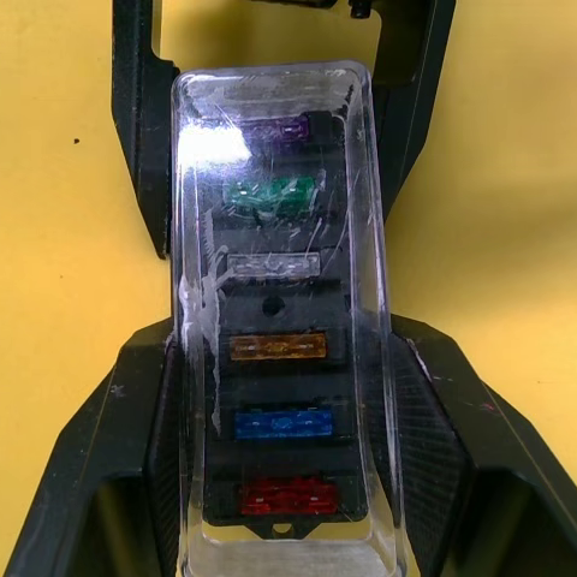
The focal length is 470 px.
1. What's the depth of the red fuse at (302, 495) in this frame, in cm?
about 8.3 centimeters
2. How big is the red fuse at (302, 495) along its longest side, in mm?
about 17 millimeters
